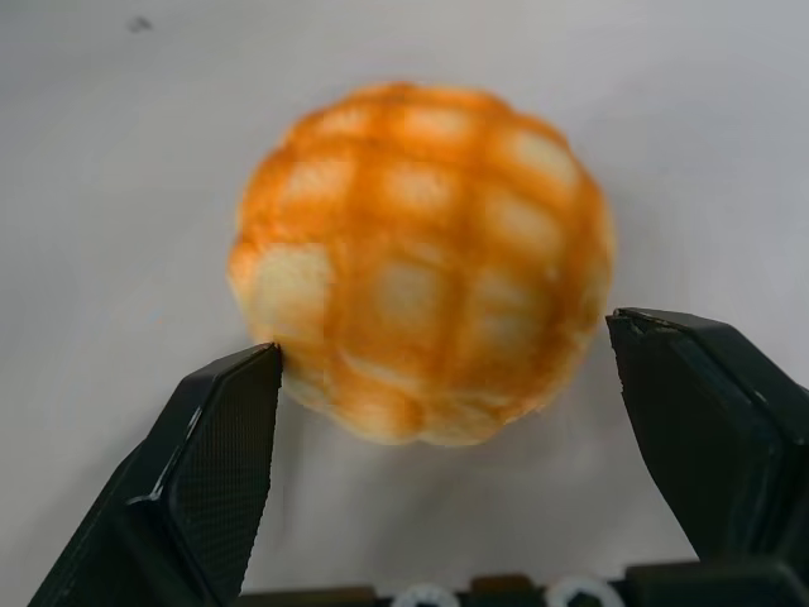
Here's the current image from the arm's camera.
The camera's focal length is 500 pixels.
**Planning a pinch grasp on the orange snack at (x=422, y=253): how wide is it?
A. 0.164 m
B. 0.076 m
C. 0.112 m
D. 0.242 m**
B.

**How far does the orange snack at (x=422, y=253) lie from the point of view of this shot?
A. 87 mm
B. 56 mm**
A.

